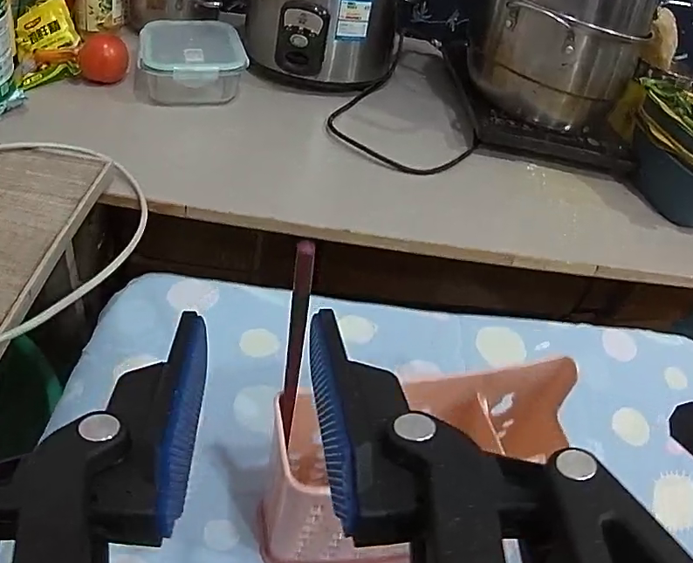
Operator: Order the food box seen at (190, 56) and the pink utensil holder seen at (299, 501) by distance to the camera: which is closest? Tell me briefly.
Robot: The pink utensil holder is closest.
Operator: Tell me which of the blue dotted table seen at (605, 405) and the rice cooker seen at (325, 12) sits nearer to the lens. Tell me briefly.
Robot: That's the blue dotted table.
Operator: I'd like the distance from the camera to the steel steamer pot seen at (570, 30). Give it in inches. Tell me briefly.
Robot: I'd estimate 23.6 inches.
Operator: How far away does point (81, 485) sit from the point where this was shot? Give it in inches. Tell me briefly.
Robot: Estimated at 2.5 inches.
